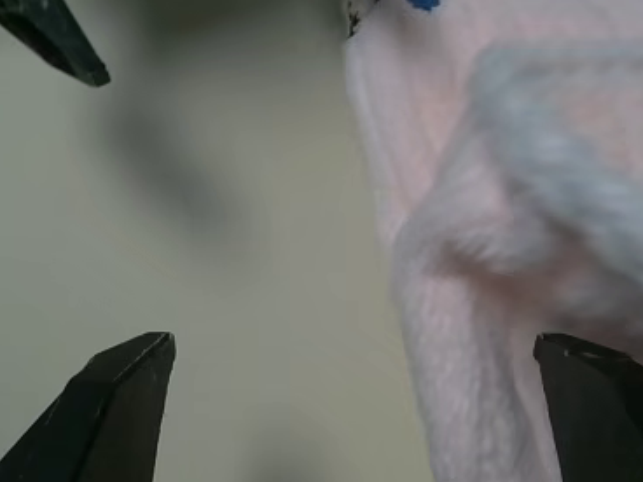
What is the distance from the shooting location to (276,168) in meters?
0.23

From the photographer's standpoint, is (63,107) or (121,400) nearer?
(121,400)

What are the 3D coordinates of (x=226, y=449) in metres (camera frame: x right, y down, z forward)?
(-0.026, 0.057, 0.182)

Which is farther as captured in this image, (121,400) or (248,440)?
(248,440)

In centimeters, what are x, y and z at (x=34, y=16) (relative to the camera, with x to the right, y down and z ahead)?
(-6.2, -4.8, 14.8)

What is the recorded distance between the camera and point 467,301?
19.6cm

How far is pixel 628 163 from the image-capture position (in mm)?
221

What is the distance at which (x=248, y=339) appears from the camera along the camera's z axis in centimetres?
19.7

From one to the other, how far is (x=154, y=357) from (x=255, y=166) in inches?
4.79

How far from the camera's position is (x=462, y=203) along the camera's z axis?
0.20 meters

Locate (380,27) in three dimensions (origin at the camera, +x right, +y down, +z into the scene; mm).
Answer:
(20, -75, 253)

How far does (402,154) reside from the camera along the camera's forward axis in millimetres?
218

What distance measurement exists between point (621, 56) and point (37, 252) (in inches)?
7.90

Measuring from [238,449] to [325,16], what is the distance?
0.520ft

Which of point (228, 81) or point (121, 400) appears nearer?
point (121, 400)

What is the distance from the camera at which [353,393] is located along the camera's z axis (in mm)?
189

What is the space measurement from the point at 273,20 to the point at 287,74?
2.6 centimetres

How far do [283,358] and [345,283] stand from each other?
2.9cm

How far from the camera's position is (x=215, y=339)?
0.648ft

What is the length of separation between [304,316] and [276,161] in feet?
0.18

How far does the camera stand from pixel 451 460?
0.578 feet
